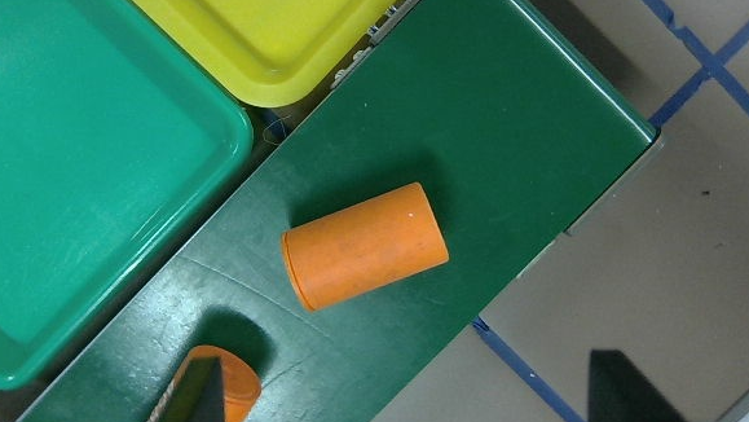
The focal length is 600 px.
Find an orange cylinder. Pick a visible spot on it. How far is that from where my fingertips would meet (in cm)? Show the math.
Where the fingertips would meet: at (401, 367), depth ≈ 16.0 cm
Orange cylinder: at (373, 244), depth ≈ 31.2 cm
Ahead = object depth - fingertip depth = 31.2 - 16.0 = 15.2 cm
Right of the fingertips ≈ -0.3 cm
Down from the fingertips ≈ -0.9 cm
Total distance = √(ahead² + right² + down²) = √(15.2² + (-0.3)² + (-0.9)²) = 15.2 cm
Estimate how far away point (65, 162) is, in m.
0.403
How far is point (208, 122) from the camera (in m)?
0.400
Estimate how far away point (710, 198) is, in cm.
41.4
